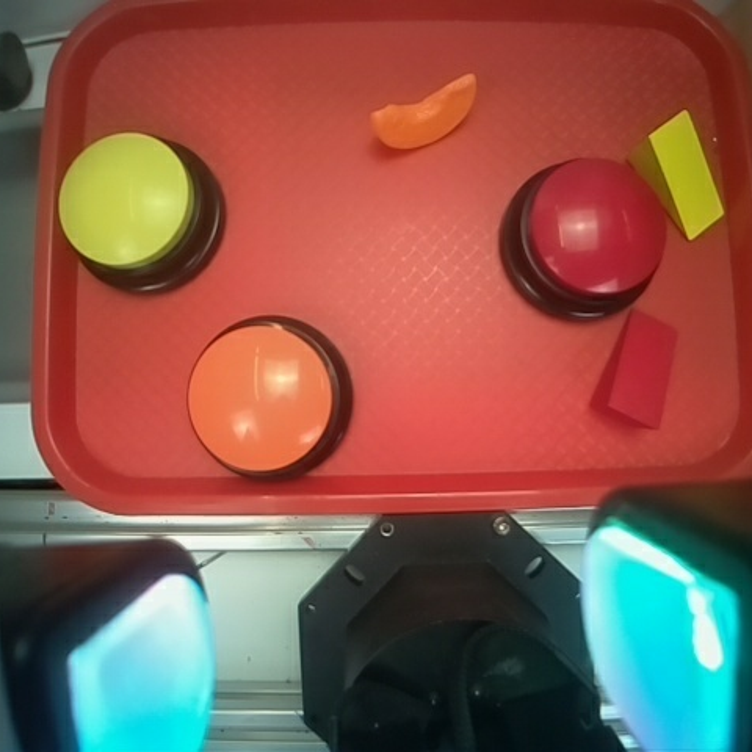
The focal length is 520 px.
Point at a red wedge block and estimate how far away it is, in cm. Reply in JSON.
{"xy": [636, 367], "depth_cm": 28.0}
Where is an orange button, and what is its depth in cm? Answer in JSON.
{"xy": [260, 397], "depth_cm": 24.7}
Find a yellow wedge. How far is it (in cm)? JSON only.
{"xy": [679, 171], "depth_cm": 27.8}
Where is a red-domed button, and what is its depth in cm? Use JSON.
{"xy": [589, 232], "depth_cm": 25.8}
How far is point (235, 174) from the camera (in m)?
0.291
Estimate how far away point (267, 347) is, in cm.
25.1
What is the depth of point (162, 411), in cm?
28.3
